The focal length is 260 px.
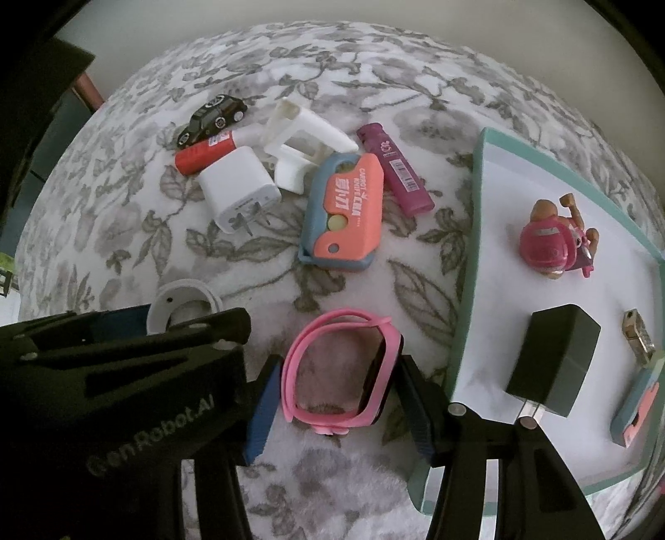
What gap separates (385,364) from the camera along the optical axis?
0.10 m

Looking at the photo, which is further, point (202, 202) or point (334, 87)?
point (334, 87)

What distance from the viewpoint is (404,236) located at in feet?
0.46

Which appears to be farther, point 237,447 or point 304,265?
point 304,265

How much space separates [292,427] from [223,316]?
0.226 ft

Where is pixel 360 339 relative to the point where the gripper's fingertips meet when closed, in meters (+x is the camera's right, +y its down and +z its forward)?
(0.011, -0.012, 0.002)

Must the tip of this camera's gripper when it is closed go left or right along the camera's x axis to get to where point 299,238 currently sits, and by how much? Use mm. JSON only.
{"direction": "left", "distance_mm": 23}

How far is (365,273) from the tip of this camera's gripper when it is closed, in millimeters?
50

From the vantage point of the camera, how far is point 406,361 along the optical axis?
10.5cm

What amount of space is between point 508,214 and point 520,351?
0.294 ft

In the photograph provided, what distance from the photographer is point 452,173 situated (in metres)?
0.15

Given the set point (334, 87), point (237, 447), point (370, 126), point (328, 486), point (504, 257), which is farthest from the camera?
point (334, 87)

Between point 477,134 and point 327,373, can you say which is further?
point 477,134

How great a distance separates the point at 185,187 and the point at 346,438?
207 millimetres

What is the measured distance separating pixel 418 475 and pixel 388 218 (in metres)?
0.14

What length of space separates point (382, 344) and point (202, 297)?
10.3cm

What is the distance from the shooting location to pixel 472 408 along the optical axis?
0.377 ft

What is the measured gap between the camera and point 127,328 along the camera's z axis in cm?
10.1

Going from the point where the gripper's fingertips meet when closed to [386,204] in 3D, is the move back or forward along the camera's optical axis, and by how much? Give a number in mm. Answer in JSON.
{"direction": "forward", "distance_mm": 19}

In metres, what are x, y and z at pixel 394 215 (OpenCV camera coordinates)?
(0.034, -0.046, 0.146)

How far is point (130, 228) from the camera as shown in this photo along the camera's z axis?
16.2 centimetres

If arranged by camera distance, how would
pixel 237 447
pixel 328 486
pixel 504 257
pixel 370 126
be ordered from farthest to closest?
pixel 370 126, pixel 504 257, pixel 328 486, pixel 237 447

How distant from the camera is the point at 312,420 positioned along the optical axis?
4.14 inches

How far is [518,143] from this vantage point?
12.4 centimetres

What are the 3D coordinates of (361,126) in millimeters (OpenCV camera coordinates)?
(18, -128, 166)

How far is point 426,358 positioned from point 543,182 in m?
0.17

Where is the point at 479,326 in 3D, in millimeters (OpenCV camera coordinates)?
(78, 18, 125)
